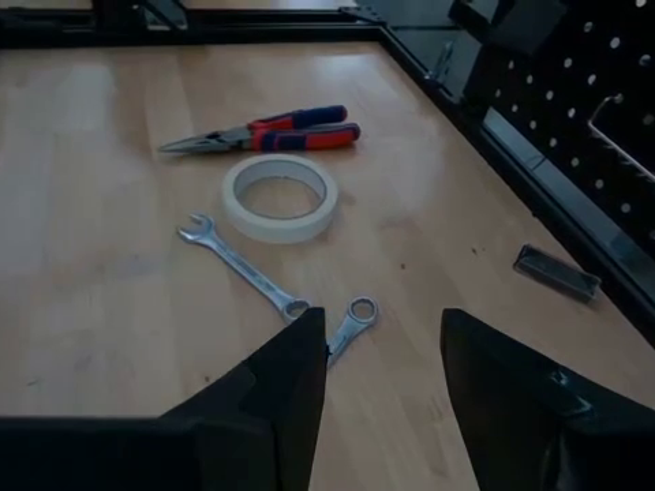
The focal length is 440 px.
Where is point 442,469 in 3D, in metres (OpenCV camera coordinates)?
(0.068, 0.132, 0.257)

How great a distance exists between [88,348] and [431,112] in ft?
1.475

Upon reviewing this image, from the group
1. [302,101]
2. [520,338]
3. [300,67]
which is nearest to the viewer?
[520,338]

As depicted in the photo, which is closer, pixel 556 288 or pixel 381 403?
pixel 381 403

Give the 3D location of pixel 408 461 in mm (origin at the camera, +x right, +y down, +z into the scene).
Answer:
(48, 127, 258)

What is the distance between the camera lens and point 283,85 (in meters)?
0.553

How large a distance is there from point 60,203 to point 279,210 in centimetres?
17.9

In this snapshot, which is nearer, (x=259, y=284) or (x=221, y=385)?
(x=221, y=385)

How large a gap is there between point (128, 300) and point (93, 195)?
0.399 ft

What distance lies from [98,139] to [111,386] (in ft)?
0.875

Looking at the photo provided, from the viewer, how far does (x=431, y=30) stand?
25.95 inches

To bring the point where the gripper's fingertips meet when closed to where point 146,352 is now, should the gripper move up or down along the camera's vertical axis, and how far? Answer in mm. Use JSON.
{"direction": "down", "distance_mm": 50}

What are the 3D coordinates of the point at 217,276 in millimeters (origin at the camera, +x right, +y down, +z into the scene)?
(-83, 23, 337)

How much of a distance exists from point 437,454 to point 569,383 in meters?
0.225

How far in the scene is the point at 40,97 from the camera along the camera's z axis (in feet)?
1.552

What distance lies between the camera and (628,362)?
32.4 cm

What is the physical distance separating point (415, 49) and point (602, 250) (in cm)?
39.6

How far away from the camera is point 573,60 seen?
1.287 ft

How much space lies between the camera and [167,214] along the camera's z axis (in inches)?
14.79

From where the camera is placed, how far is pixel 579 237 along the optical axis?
393mm

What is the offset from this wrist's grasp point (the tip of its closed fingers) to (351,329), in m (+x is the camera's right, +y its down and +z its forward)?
(0.003, 0.040, 0.204)

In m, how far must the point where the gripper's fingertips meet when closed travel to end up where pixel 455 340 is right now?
0.021

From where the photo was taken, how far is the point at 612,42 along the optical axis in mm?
358

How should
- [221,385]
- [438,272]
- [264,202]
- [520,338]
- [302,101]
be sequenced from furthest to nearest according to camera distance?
[302,101], [264,202], [438,272], [520,338], [221,385]

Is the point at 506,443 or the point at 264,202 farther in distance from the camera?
the point at 264,202

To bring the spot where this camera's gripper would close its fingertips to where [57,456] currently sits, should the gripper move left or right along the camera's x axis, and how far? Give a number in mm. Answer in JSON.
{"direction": "left", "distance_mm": 36}

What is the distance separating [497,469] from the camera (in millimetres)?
74
